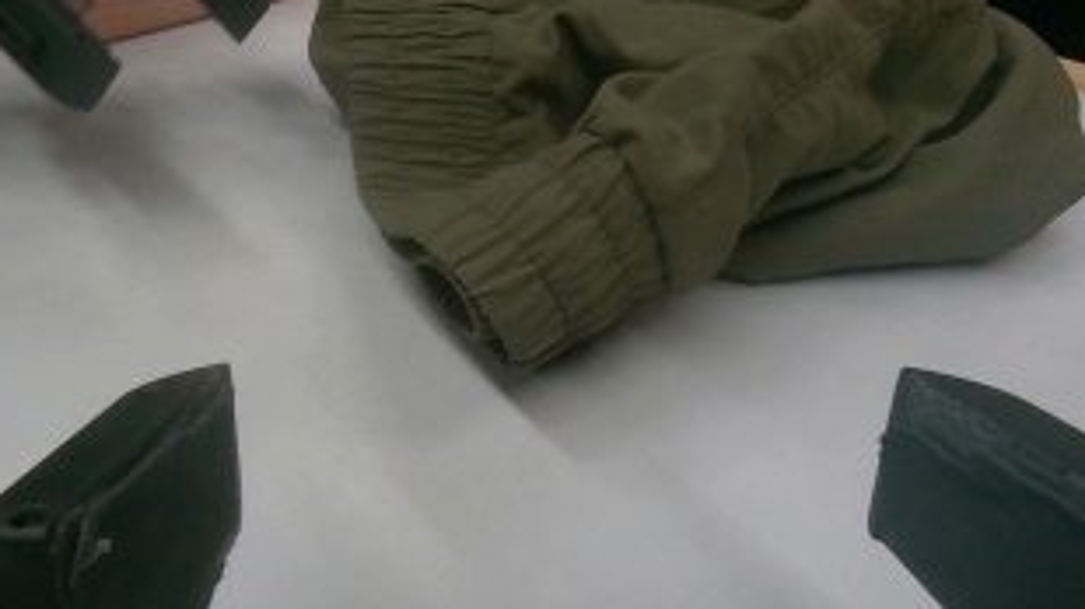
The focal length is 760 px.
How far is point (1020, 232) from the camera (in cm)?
25.4
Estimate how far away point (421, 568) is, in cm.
18.0
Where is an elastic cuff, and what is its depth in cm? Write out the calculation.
Pixel: (533, 260)
Endpoints: (494, 175), (577, 341)
Size in the image = √((577 − 494)² + (341 − 175)²) = 186 px
Real size ≈ 5.1 cm
Depth = focal length × real size ÷ size in the image = 760 × 5.1 ÷ 186 = 20.8 cm
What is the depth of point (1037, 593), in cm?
7.1
